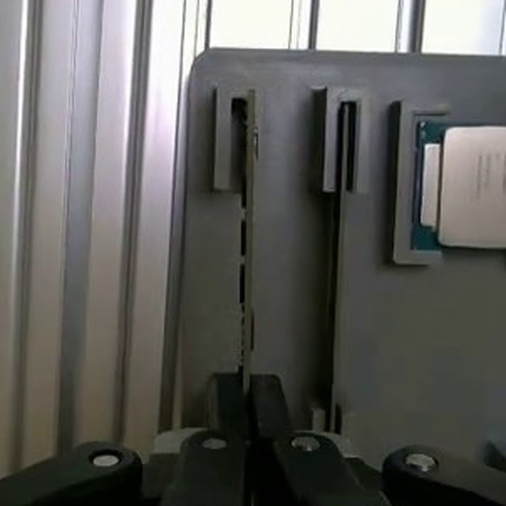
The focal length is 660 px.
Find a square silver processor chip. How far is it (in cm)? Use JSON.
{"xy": [495, 166], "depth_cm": 22.6}
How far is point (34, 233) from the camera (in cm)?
24.8
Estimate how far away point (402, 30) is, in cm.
24.6
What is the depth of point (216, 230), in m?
0.243
